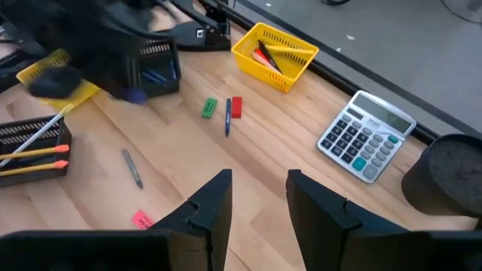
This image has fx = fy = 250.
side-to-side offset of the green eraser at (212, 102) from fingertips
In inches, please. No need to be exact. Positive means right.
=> -3
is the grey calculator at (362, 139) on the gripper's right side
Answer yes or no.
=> yes
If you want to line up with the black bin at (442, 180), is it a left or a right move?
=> right
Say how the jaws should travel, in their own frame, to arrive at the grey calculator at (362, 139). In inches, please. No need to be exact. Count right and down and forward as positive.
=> (8, 4, 13)
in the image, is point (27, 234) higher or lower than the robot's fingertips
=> lower
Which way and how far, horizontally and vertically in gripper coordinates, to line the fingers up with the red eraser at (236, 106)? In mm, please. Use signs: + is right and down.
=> (-16, 62)
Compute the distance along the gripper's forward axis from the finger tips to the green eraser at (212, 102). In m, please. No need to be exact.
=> 0.41
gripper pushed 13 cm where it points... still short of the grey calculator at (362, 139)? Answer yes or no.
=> yes
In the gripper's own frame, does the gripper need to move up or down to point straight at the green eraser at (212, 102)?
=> down
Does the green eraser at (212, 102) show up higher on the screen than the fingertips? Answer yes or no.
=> yes
